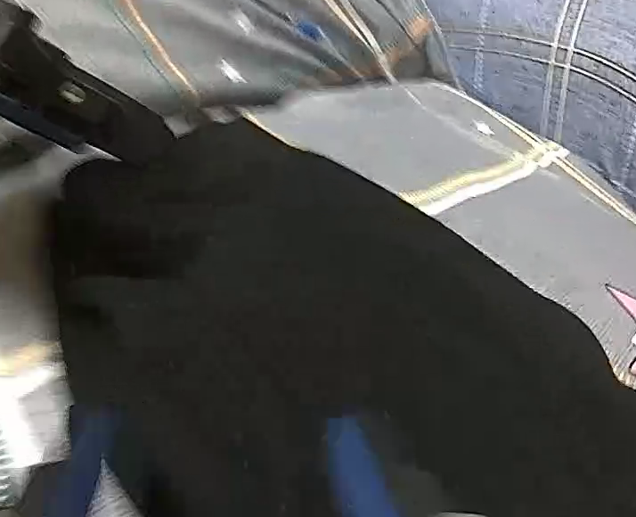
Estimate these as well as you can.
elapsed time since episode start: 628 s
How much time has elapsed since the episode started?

628 s

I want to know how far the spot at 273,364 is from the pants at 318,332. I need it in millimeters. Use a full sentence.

As the crow flies, the spot at 273,364 to the pants at 318,332 is 19 mm.

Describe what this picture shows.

A blurry close-up of a large black shape in front of grey and blue denim-like fabric with visible stitching, with dark gripper-like parts at the edges.

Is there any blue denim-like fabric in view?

Yes, there's blue denim-like fabric at the upper right.

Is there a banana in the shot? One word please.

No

